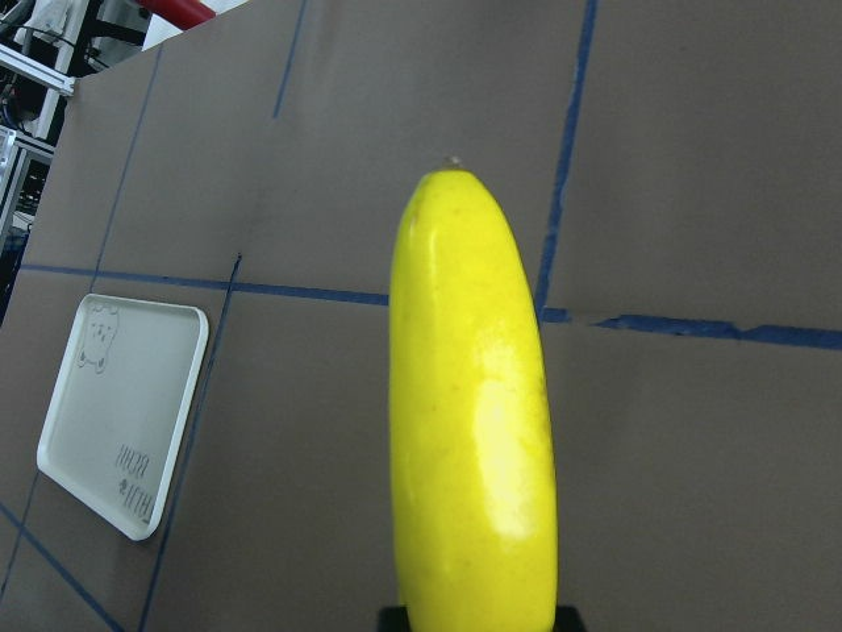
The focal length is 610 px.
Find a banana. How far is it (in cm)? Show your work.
Pixel: (469, 415)
Opposite edges: (389, 403), (544, 397)
Span in the image = √((544 - 389)² + (403 - 397)²) = 155 px
Actual span ≈ 3.8 cm
Distance from the camera = focal length · actual span / span in the image = 610 · 3.8 / 155 = 15.0 cm
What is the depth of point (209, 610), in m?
0.579
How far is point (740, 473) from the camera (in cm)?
32.4
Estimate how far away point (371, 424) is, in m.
0.503
